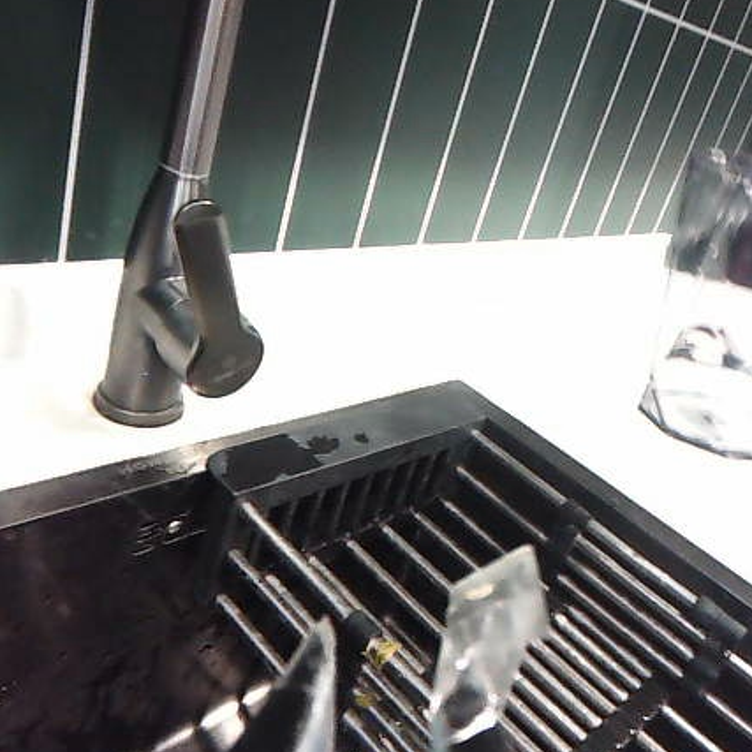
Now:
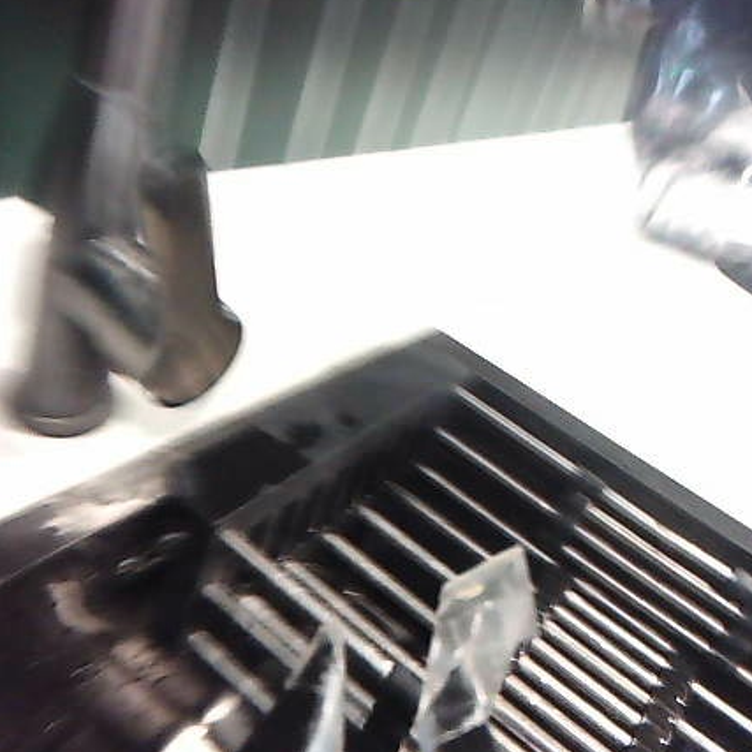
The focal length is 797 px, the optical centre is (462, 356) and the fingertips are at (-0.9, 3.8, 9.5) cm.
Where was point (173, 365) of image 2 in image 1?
[204, 364]
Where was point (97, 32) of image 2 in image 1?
[174, 132]
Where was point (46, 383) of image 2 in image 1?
[127, 384]
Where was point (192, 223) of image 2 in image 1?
[213, 253]
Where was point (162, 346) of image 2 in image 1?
[196, 349]
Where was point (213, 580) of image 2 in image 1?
[237, 546]
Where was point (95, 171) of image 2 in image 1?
[169, 229]
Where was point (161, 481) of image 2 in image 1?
[198, 460]
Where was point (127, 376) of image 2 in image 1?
[181, 379]
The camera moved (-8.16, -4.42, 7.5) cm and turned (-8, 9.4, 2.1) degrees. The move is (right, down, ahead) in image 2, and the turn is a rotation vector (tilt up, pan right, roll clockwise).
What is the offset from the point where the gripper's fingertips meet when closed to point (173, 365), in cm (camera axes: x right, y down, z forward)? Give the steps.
Match in image 1: (204, 364)
Lens distortion: small
With the camera's turn undone = (204, 364) rotated by (8, -9.4, -2.1) degrees = (45, 261)
Parallax in x = 45 - 173 = -128 px
Pixels from centre = 45 - 462 = -417 px
Depth = (focal length * move right - pixels from centre * move ahead) / parallax = (797 * (-8.16) - (-417) * 7.5) / (-128) = (-6503.52 - (-3127.5)) / (-128) = -3376.02 / (-128) = 26.4 cm
Right of the camera = (x - centre x) * depth / focal length = (173 - 462) * 26.4 / 797 = -9.6 cm
Down from the camera = (y - centre y) * depth / focal length = (365 - 356) * 26.4 / 797 = 0.3 cm
Offset = (right, down, depth) - fingertips = (-9.6, 0.3, 26.4) - (-0.9, 3.8, 9.5) = (-8.7, -3.5, 16.9) cm
Between the fingers? no
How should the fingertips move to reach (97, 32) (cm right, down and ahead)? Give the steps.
Match in image 1: (174, 132)
Lens distortion: small
With the camera's turn undone = (174, 132) rotated by (8, -9.4, -2.1) degrees = (-17, -3)
Parallax in x = -17 - 97 = -114 px
Pixels from centre = -17 - 462 = -479 px
Depth = (focal length * move right - pixels from centre * move ahead) / parallax = (797 * (-8.16) - (-479) * 7.5) / (-114) = (-6503.52 - (-3592.5)) / (-114) = -2911.02 / (-114) = 25.5 cm
Right of the camera = (x - centre x) * depth / focal length = (97 - 462) * 25.5 / 797 = -11.7 cm
Down from the camera = (y - centre y) * depth / focal length = (32 - 356) * 25.5 / 797 = -10.4 cm
Offset = (right, down, depth) - fingertips = (-11.7, -10.4, 25.5) - (-0.9, 3.8, 9.5) = (-10.8, -14.2, 16.0) cm
Between the fingers? no
